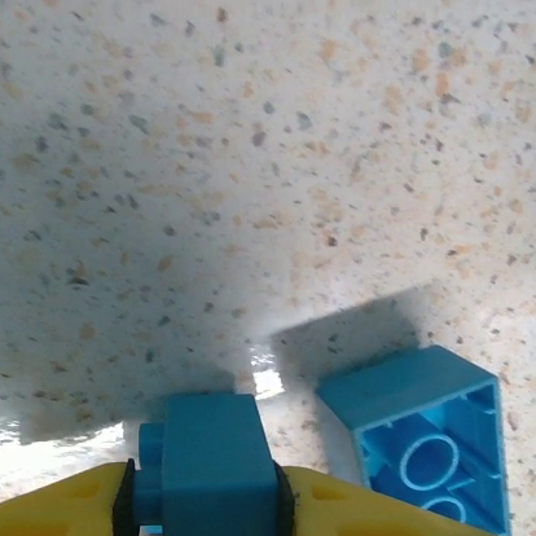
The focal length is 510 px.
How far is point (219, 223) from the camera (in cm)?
10.3
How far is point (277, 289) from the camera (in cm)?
11.0
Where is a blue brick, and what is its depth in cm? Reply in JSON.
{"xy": [418, 429], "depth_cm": 10.2}
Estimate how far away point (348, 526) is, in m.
0.069
